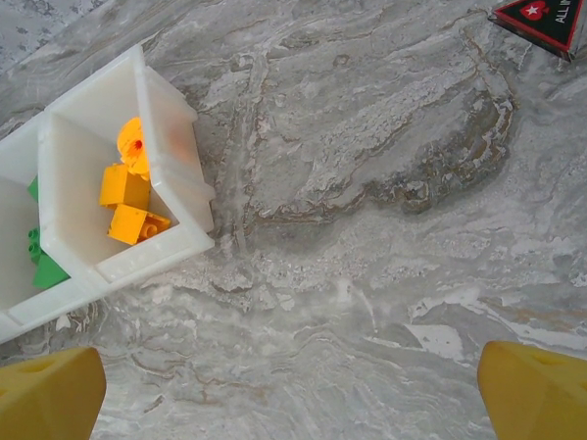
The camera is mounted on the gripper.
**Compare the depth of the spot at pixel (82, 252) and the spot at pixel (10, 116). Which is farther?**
The spot at pixel (10, 116).

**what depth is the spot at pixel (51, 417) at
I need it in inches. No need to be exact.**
3 inches.

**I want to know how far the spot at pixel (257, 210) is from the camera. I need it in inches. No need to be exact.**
13 inches.

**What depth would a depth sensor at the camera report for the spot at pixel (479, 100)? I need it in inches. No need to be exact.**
11 inches.

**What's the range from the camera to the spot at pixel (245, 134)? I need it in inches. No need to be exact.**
14 inches.

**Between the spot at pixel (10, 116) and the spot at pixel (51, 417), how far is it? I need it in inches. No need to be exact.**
24 inches.

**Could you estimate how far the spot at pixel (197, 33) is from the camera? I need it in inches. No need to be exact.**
16 inches.

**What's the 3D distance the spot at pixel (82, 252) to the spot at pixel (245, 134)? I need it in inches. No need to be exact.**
7 inches.

